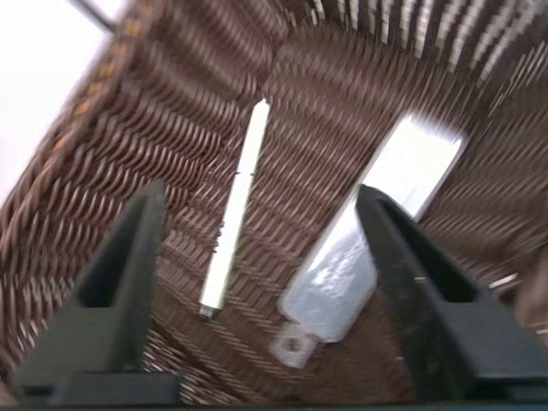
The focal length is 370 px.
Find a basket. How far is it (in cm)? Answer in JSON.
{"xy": [482, 64], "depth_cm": 19.5}
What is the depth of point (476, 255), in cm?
13.8
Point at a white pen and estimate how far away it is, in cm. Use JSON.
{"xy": [221, 261], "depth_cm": 23.9}
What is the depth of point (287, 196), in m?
0.233
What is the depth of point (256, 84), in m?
0.244
